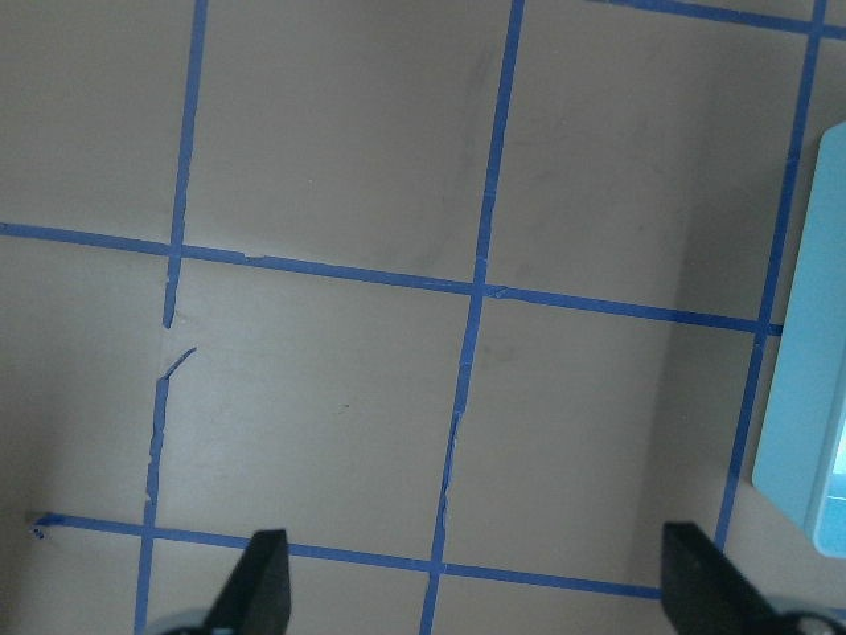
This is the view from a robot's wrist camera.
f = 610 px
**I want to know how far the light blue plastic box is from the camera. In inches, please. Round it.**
18 in.

